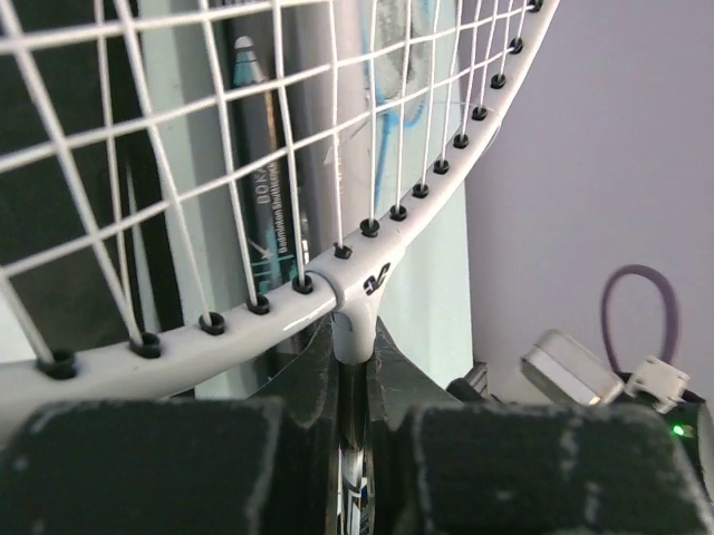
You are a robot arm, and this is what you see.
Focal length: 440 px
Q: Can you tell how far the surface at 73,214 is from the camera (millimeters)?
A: It's roughly 225 millimeters from the lens.
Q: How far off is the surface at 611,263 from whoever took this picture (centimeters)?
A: Close to 72 centimeters.
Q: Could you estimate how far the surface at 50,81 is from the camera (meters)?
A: Somewhere near 0.22 meters.
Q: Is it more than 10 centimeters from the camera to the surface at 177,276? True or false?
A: True
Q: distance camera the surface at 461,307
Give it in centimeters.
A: 78 centimeters from the camera.
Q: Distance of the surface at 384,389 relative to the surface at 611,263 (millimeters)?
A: My estimate is 759 millimeters.
